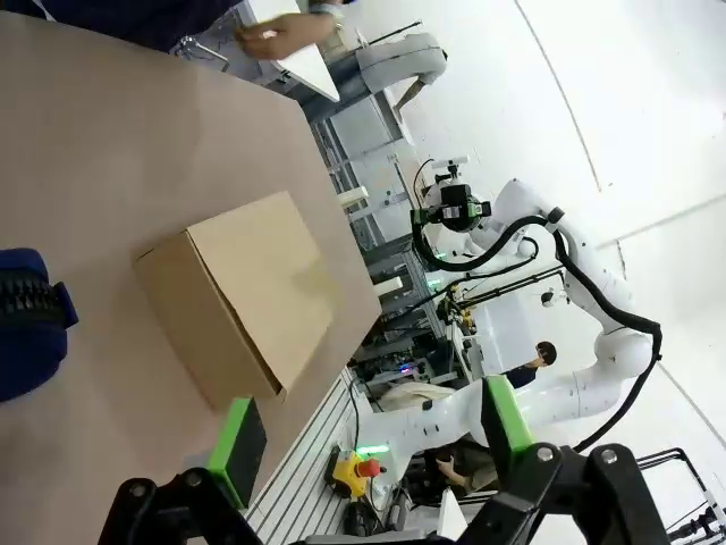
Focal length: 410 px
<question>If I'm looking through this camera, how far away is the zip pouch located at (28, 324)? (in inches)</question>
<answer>7 inches</answer>
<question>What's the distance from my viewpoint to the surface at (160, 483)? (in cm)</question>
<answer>31 centimetres</answer>
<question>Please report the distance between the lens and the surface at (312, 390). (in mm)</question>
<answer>616 millimetres</answer>
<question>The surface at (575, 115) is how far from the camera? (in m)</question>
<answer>3.44 metres</answer>
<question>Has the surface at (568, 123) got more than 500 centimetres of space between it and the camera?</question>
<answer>no</answer>
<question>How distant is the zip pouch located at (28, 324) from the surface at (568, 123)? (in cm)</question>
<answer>425 centimetres</answer>
